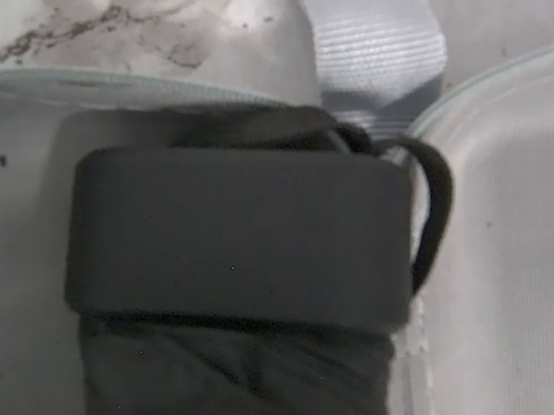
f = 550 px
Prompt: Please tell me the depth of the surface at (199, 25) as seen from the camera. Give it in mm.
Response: 109

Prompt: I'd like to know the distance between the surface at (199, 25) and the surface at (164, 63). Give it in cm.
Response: 1.0

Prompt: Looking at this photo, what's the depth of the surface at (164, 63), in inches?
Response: 4.3

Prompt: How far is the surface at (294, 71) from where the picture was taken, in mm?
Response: 109

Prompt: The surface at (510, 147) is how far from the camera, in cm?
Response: 9.6

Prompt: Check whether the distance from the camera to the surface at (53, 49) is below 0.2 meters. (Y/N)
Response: Y

